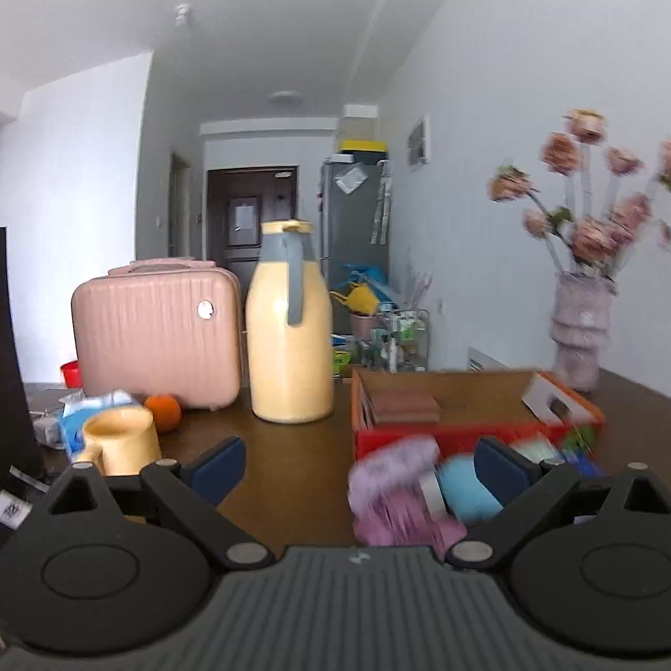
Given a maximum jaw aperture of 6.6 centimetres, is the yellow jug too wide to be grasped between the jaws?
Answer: Yes.
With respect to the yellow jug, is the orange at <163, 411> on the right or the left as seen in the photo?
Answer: left
